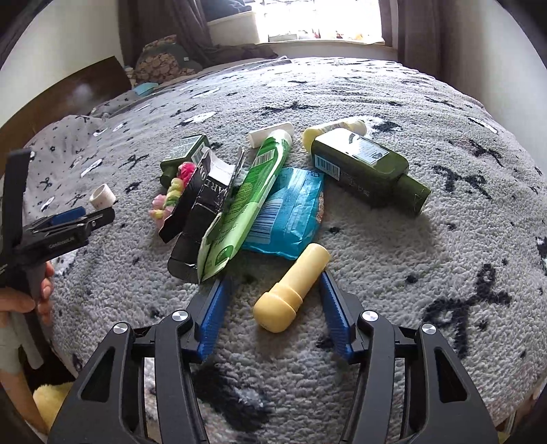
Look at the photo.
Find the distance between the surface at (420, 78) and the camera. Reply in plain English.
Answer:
I'd say 43.1 cm.
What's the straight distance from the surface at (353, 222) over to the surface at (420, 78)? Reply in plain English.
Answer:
About 70.0 cm apart.
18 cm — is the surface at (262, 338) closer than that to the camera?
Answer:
yes
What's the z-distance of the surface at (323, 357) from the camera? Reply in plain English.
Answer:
I'd estimate 8.8 cm.
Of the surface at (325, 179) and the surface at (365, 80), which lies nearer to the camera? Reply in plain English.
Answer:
That's the surface at (325, 179).
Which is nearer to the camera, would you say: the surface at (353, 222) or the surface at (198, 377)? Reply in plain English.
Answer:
The surface at (198, 377) is nearer the lens.
